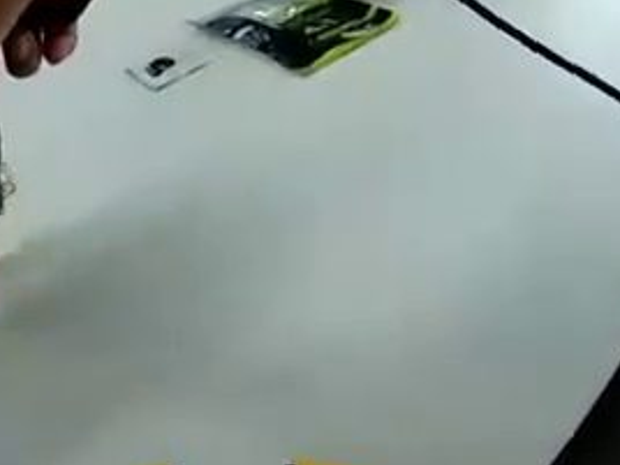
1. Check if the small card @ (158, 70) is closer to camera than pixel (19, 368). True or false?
False.
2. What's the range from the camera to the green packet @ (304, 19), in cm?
38.9 centimetres from the camera.
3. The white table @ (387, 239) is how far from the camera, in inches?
Roughly 9.0 inches from the viewpoint.
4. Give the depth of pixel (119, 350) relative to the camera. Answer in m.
0.202 metres, roughly.
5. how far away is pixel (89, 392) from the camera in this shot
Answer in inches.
The camera is 7.4 inches from pixel (89, 392).
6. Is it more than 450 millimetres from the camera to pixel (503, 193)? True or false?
False.
